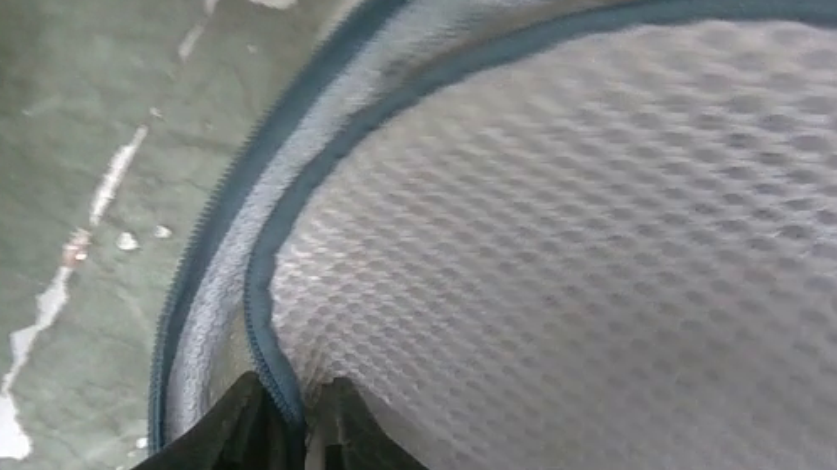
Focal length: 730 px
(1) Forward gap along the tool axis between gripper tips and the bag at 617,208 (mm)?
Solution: Close to 14 mm.
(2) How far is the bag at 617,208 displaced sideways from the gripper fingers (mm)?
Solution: About 57 mm to the right.
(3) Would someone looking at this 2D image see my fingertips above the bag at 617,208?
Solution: No.
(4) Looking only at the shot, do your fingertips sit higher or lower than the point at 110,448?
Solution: The fingertips are higher in the shot.
